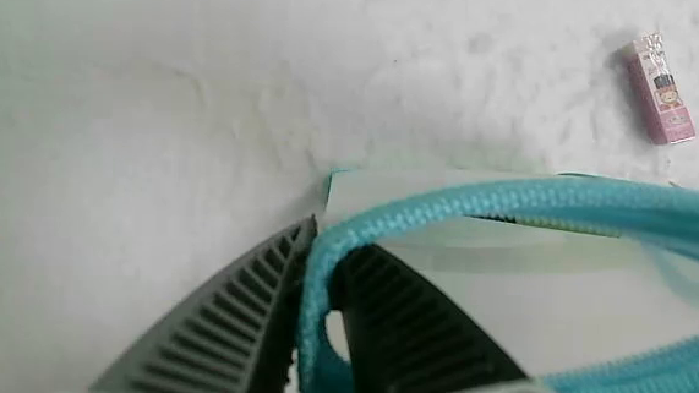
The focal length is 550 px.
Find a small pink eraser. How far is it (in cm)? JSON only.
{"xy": [660, 88], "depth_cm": 30.0}
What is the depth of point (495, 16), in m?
0.303
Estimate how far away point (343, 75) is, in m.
0.298
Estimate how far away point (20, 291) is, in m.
0.285
